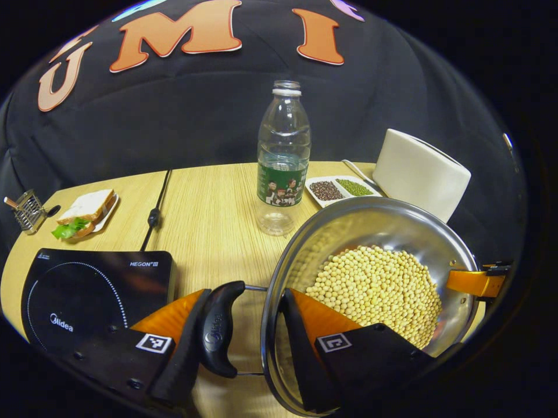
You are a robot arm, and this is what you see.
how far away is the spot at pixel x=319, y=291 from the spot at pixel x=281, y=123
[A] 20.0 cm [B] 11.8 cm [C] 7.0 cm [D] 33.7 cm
A

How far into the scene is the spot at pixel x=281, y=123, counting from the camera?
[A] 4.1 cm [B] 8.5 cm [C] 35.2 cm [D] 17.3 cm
D

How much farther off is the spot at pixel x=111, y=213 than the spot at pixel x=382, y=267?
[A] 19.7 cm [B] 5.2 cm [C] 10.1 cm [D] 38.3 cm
B

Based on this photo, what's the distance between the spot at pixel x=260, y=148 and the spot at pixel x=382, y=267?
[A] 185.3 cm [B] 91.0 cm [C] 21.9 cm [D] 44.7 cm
C

